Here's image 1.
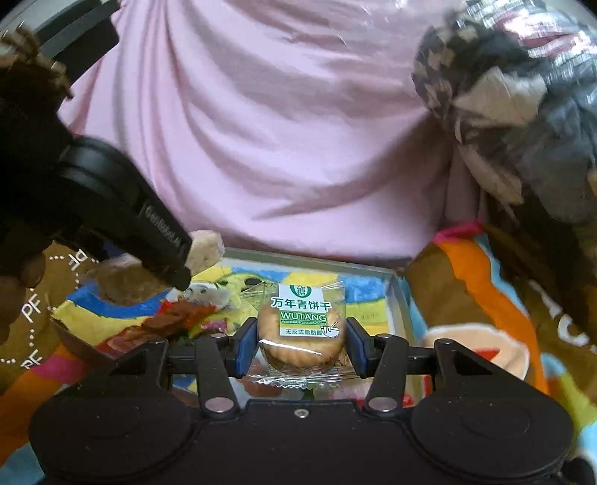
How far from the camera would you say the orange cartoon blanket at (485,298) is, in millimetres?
254
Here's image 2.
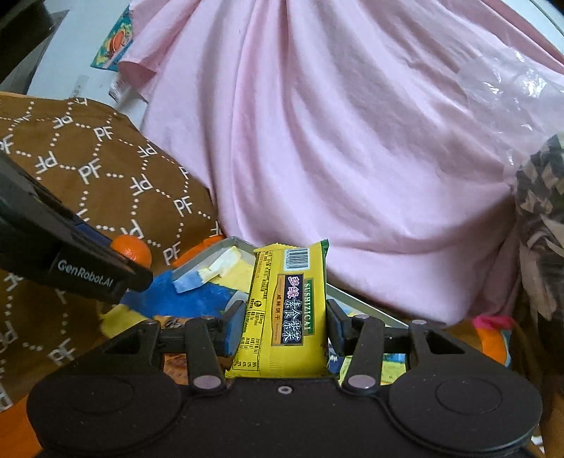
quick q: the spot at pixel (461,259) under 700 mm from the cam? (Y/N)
Y.
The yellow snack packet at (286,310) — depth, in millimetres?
133
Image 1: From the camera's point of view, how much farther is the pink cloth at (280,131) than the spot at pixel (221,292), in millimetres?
117
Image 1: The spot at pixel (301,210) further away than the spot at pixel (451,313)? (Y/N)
Y.
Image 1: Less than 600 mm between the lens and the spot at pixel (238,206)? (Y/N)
Y.
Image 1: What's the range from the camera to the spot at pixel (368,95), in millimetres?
445
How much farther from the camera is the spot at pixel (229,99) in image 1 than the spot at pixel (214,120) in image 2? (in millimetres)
59
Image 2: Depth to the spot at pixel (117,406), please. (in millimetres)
40
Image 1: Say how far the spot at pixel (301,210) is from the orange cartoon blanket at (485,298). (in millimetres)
303
